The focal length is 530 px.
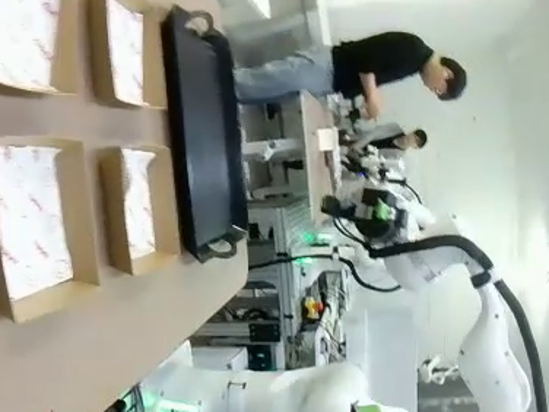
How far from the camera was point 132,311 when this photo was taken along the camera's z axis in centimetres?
59.9

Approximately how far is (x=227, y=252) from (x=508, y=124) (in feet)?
12.791

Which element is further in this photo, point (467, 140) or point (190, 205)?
point (467, 140)

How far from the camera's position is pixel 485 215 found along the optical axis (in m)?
4.265

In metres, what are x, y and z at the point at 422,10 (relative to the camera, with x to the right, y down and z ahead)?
(1.229, -1.590, 4.023)

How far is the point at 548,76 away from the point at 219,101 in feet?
10.665

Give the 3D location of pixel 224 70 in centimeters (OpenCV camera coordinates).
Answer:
(-9.2, -25.9, 98.7)

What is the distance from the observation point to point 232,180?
1.002m

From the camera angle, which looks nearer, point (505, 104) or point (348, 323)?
point (348, 323)

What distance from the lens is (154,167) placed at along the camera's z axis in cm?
67.5

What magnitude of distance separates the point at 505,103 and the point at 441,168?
79.6 cm

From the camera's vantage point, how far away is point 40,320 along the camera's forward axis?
1.416 ft

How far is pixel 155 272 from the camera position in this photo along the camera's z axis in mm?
671

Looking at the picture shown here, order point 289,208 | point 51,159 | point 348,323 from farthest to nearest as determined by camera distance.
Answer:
point 348,323, point 289,208, point 51,159

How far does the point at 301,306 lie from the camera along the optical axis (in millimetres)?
2561

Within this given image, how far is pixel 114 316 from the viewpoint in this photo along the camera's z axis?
559 mm

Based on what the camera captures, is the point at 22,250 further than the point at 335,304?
No

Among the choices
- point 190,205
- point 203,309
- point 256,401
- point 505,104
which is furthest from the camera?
point 505,104

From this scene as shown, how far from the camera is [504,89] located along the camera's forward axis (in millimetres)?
4089

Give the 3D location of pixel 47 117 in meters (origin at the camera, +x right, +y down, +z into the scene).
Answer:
(-0.214, -0.088, 0.468)

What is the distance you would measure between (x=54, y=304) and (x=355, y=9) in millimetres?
4170

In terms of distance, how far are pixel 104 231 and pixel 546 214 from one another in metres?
3.791

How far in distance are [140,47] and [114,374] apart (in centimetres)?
41.8
